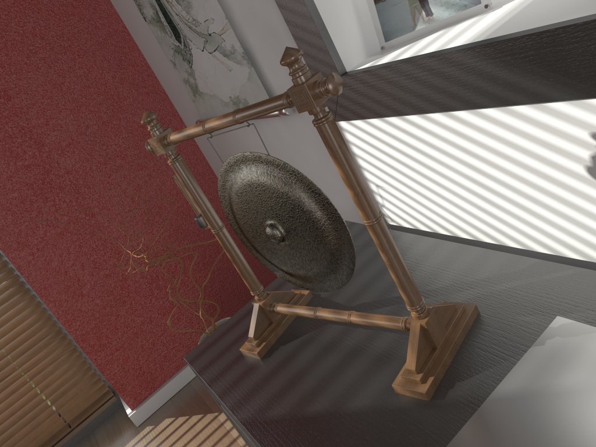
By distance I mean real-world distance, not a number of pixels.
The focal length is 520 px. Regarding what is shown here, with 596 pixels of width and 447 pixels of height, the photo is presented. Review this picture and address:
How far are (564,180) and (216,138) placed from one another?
4.47 ft

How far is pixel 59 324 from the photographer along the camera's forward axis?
2.16m

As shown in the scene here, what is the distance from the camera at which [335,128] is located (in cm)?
65

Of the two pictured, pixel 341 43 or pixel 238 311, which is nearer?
pixel 341 43

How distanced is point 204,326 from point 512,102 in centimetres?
179

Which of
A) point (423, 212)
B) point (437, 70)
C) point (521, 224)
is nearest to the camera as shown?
point (437, 70)

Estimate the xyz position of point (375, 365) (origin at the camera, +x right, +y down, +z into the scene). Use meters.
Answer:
(0.13, 0.23, 0.84)

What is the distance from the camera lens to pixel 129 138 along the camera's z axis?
2013 millimetres

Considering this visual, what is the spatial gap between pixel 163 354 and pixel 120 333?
211 mm

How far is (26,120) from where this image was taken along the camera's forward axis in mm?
1834

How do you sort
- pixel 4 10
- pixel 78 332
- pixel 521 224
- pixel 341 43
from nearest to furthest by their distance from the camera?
1. pixel 521 224
2. pixel 341 43
3. pixel 4 10
4. pixel 78 332

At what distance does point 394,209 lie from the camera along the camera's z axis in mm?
1240

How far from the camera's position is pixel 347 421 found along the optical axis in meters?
0.77

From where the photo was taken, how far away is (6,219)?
1839mm

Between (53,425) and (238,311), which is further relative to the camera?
(53,425)

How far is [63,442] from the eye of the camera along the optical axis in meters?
2.17

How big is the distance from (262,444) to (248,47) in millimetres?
940

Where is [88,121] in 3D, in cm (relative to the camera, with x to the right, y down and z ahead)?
(-79, -38, 193)

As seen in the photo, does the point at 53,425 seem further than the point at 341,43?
Yes

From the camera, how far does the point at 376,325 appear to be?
0.84 m

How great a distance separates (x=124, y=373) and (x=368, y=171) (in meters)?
1.45

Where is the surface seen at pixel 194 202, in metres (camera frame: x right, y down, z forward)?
(-0.19, -0.04, 0.96)
